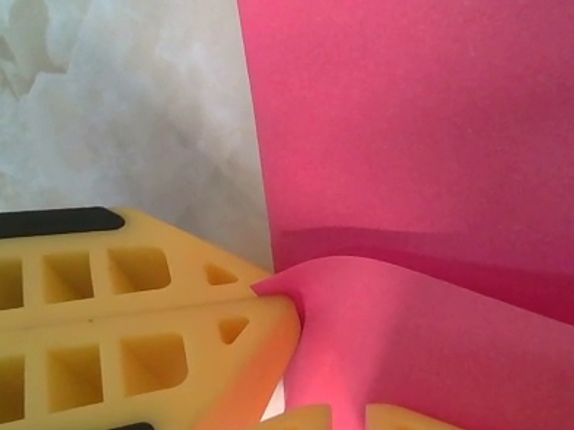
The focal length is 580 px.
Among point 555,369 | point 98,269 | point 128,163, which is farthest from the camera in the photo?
point 128,163

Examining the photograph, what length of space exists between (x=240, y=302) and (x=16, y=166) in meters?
0.132

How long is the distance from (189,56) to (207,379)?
7.1 centimetres

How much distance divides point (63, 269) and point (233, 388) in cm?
3.7

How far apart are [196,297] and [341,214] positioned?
1.15 inches

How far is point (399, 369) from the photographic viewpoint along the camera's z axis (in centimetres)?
9.1

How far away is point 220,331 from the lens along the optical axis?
0.098m

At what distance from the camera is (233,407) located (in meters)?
0.093

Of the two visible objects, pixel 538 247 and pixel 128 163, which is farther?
pixel 128 163

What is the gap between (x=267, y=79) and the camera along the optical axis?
0.369ft

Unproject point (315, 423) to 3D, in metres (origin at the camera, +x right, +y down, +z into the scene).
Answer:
(0.004, 0.030, 0.081)

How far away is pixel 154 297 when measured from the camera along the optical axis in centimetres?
9.9

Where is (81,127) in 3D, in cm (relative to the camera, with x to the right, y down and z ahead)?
(-5.7, -2.4, 16.6)

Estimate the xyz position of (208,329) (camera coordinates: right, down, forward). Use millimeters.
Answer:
(-13, 19, 96)

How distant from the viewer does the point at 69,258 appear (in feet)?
0.337

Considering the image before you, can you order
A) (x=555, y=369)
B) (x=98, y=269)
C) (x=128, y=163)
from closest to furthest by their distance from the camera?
(x=555, y=369), (x=98, y=269), (x=128, y=163)

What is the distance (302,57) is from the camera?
0.104 m

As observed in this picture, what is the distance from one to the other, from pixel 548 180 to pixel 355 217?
0.117 ft

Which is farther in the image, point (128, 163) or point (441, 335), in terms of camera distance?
point (128, 163)

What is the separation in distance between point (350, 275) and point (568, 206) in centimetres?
3.8

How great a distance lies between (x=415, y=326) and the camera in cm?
8.8

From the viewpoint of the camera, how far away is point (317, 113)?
10.4cm

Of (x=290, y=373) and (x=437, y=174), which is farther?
(x=290, y=373)
